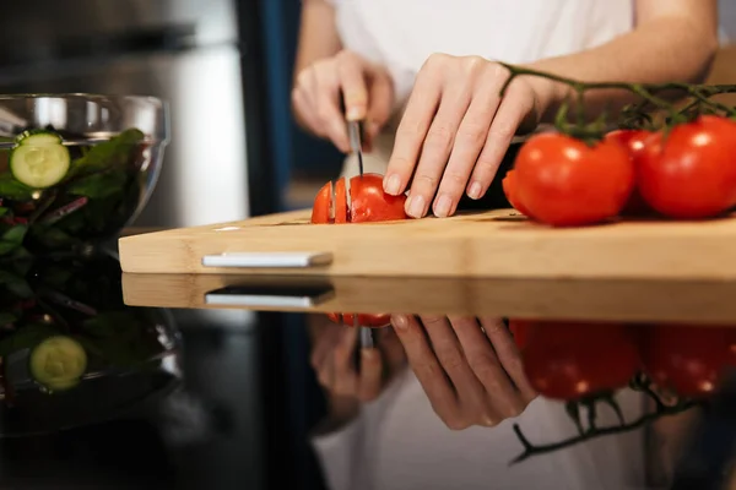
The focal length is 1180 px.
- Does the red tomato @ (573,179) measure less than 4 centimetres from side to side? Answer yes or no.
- no
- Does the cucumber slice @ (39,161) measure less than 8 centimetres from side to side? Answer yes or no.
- yes
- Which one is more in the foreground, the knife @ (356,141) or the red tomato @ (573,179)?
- the red tomato
